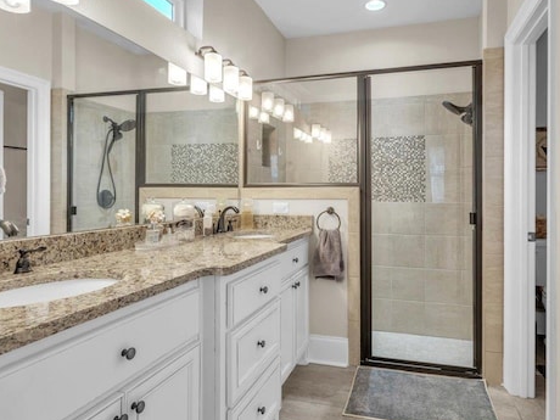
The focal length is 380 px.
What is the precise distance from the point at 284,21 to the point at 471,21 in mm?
1588

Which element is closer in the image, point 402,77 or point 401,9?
point 402,77

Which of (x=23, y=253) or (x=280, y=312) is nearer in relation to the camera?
(x=23, y=253)

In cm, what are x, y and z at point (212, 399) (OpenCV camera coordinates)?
(-22, 64, 130)

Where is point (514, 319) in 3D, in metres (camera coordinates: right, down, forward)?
(1.33, 0.62, 2.05)

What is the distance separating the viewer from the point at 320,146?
2.77 meters

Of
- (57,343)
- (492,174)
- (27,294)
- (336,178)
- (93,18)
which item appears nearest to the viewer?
(57,343)

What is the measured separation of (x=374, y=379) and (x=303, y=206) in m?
1.21

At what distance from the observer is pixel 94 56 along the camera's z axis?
1.62 meters

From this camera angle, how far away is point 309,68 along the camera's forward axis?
3.57 meters

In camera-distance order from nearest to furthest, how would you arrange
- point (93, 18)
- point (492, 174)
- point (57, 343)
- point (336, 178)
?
1. point (57, 343)
2. point (93, 18)
3. point (492, 174)
4. point (336, 178)

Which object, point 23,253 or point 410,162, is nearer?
point 23,253

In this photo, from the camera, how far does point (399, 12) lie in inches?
120

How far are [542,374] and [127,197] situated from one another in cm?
265

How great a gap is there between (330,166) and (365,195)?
344 mm

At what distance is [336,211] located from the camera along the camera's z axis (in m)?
2.60

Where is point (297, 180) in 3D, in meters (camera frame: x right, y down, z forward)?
(0.14, -0.22, 2.80)

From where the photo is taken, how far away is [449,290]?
2.50 m

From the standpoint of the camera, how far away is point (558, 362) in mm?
1384

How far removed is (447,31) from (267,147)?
188 centimetres

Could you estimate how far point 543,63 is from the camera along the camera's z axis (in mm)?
2755

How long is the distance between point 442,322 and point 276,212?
4.52 ft

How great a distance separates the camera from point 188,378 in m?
1.22
